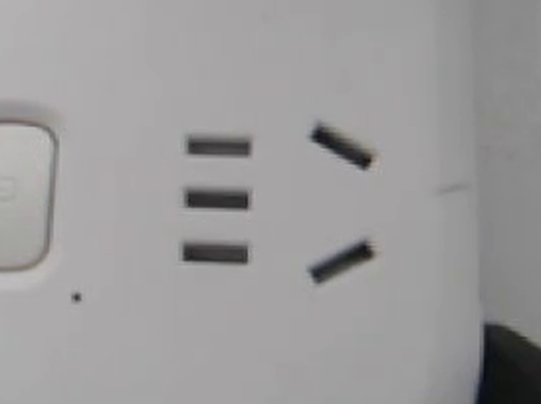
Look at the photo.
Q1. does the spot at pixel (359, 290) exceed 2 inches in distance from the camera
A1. yes

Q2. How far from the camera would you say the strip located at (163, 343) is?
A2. 94 millimeters

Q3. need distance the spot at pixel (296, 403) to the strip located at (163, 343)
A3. 14 millimeters

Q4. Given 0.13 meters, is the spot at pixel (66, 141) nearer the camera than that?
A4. yes

